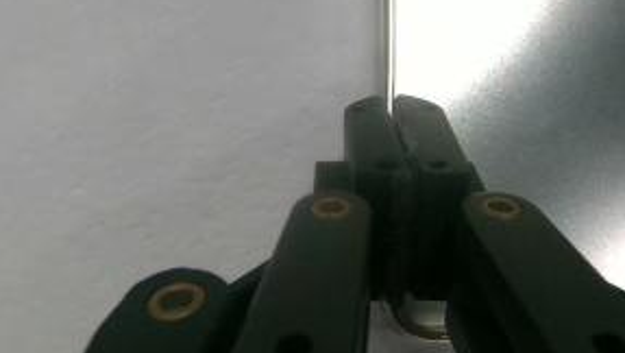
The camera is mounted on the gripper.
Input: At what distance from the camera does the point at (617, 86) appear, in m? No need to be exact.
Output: It's roughly 0.11 m from the lens.
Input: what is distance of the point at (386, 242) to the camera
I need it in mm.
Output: 86 mm, roughly.
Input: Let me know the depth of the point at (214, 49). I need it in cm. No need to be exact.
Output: The camera is 12 cm from the point at (214, 49).
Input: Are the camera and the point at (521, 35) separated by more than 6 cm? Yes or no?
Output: Yes.
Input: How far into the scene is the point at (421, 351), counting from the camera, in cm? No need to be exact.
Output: Around 10 cm.
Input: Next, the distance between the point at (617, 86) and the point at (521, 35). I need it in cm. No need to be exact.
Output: 3 cm or so.
